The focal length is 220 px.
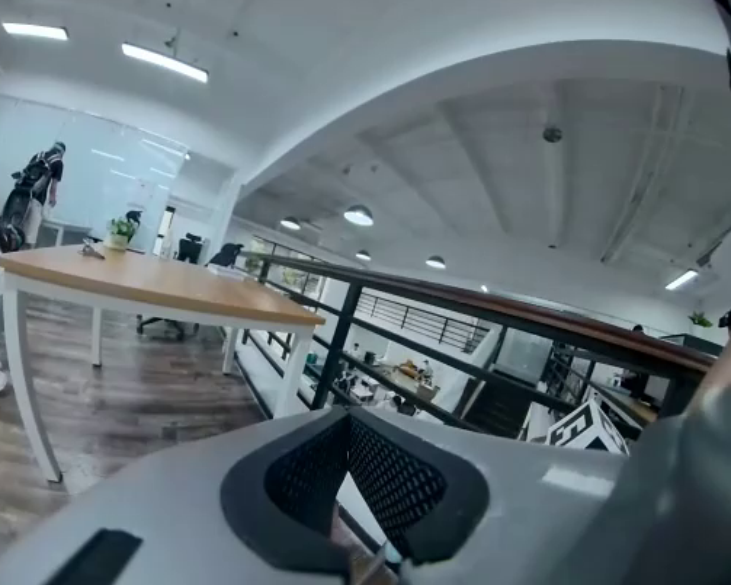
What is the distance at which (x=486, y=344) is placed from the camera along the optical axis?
443.5 cm

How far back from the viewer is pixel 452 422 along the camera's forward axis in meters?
0.669

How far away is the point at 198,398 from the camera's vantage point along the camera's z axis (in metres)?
1.046

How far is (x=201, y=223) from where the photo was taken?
5.038m

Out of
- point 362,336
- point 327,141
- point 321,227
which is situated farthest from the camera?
point 362,336

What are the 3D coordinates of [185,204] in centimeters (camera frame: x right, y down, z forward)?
(-478.6, -240.2, 458.2)

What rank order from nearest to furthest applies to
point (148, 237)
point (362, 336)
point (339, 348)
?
point (339, 348)
point (148, 237)
point (362, 336)

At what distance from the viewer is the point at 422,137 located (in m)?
3.137

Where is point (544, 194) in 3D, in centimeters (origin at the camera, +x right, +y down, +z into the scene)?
(340.7, -185.2, 337.7)

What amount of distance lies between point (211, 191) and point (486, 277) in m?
8.081

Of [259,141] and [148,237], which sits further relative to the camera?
[259,141]

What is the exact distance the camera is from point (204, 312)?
51.7cm

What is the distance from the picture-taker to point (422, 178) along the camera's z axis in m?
4.258

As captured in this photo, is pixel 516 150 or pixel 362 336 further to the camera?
pixel 362 336

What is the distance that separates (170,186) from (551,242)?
8268mm

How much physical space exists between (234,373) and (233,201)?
3120 millimetres

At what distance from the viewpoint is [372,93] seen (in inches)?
48.36

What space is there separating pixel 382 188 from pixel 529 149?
3220mm

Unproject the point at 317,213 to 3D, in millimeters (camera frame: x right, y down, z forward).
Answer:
(-1597, -2688, 7054)

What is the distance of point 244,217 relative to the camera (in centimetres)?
587.9

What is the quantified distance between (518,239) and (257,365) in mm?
6741

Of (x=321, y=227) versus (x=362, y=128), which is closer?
(x=362, y=128)

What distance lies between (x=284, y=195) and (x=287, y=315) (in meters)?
6.801
